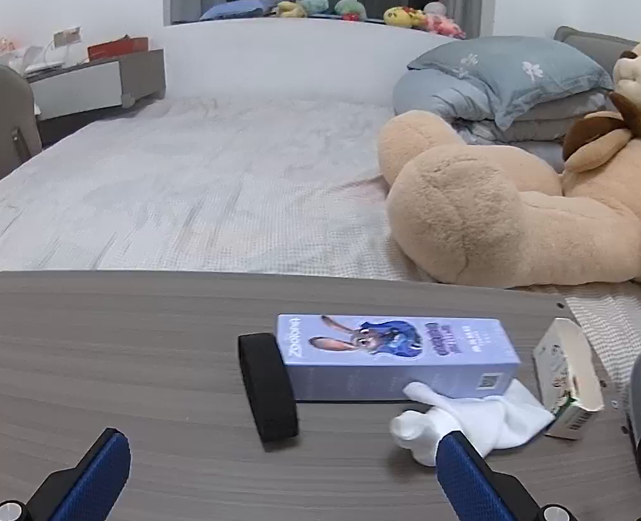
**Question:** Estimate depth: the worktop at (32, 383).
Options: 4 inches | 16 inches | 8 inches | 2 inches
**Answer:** 8 inches

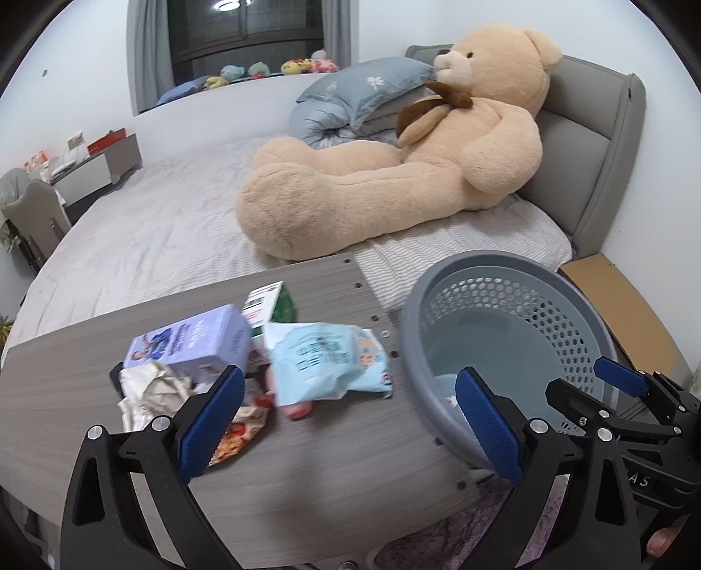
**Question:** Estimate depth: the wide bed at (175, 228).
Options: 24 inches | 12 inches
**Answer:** 24 inches

